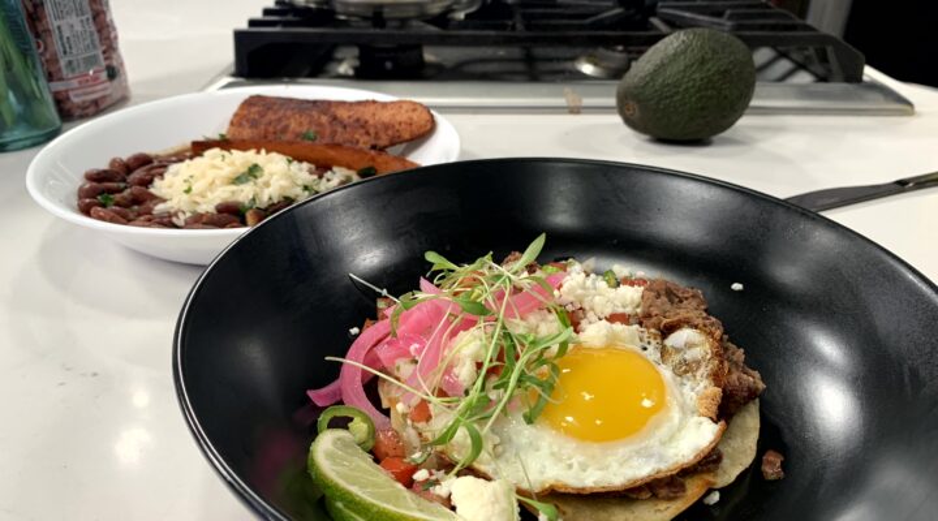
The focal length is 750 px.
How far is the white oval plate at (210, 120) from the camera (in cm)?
46.1
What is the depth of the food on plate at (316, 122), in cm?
48.1
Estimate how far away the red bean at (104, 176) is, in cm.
42.8
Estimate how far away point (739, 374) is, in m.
0.291
